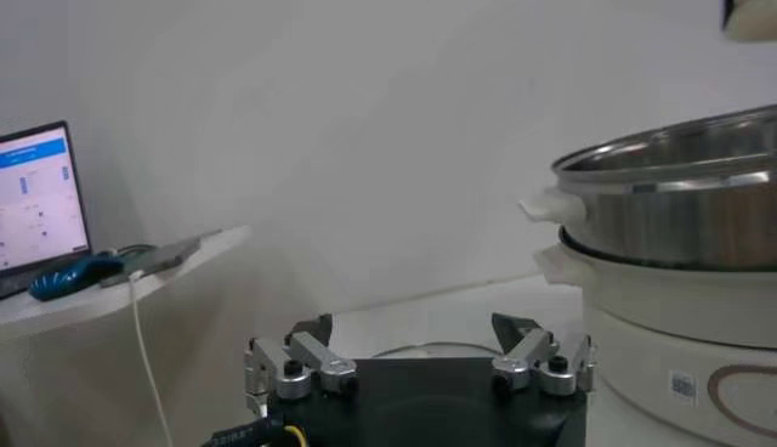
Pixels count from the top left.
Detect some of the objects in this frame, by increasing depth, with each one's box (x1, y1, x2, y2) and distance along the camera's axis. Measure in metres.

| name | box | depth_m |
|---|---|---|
| stainless steel steamer pot | [521, 106, 777, 271] | 0.248 |
| white electric cooker | [521, 106, 777, 447] | 0.269 |
| blue computer mouse | [28, 254, 124, 301] | 0.438 |
| laptop | [0, 121, 91, 299] | 0.707 |

